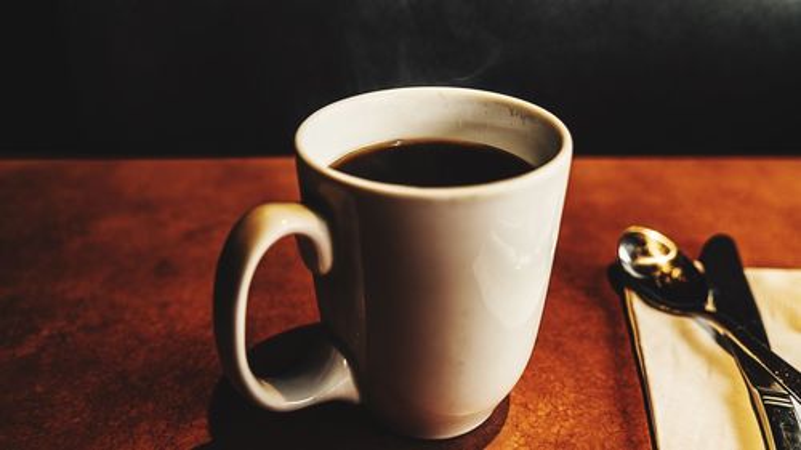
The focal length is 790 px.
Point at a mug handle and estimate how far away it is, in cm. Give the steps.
Location: (234, 311)
Opposite edges: (255, 208), (290, 410)
Size in pixels = sqrt((290 - 255)^2 + (410 - 208)^2) = 205 px
True size: about 6.4 cm
Depth = focal length * true size / size in pixels = 790 * 6.4 / 205 = 24.7 cm
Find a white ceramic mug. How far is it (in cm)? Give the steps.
Location: (410, 261)
Opposite edges: (292, 409), (523, 101)
Size in pixels = sqrt((523 - 292)^2 + (409 - 101)^2) = 385 px
True size: about 12.4 cm
Depth = focal length * true size / size in pixels = 790 * 12.4 / 385 = 25.4 cm
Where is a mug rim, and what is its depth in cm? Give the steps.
Location: (439, 189)
Opposite edges: (295, 151), (571, 148)
Size in pixels = sqrt((571 - 295)^2 + (151 - 148)^2) = 276 px
True size: about 8.5 cm
Depth = focal length * true size / size in pixels = 790 * 8.5 / 276 = 24.3 cm
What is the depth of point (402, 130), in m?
0.318
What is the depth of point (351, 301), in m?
0.260
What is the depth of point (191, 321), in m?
0.363
